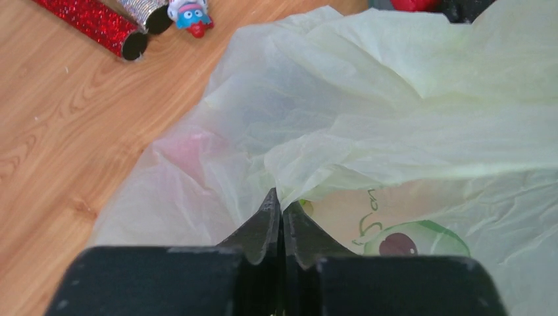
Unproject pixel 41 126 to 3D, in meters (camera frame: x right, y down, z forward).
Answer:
(-0.274, -0.038, 0.316)

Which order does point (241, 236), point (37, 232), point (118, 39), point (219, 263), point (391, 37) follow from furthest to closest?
point (37, 232), point (118, 39), point (391, 37), point (241, 236), point (219, 263)

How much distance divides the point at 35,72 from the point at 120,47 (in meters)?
0.12

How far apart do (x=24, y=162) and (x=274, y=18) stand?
32.4 centimetres

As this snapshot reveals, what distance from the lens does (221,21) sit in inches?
12.80

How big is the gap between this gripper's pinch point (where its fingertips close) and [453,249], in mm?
180

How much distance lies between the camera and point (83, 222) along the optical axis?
31.3 centimetres

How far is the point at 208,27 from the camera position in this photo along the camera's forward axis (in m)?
0.32

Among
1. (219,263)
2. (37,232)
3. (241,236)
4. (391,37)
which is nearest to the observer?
(219,263)

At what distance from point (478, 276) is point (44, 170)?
0.41 meters

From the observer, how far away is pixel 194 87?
32.1cm

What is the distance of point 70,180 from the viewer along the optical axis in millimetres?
314

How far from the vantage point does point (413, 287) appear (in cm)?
3.1

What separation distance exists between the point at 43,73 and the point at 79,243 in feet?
0.65

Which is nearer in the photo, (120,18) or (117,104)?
(120,18)

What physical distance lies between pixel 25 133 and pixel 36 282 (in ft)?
0.54

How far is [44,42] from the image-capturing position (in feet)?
1.05

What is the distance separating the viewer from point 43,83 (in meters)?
0.32

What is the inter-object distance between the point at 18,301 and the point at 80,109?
219mm

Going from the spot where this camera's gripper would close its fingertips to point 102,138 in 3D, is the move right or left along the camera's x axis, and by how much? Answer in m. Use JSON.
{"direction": "left", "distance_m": 0.203}

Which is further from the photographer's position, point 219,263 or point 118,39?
point 118,39

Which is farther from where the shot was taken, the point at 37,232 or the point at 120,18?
the point at 37,232

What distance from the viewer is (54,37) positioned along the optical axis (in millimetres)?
321

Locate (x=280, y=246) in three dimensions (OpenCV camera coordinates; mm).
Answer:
(-1, 26, 86)

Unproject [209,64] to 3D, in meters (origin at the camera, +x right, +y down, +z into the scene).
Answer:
(-0.085, -0.109, 0.323)

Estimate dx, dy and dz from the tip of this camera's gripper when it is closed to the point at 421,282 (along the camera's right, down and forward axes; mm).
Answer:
(17, -4, -118)

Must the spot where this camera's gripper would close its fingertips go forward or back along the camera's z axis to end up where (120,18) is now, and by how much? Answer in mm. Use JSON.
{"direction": "forward", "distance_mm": 141}
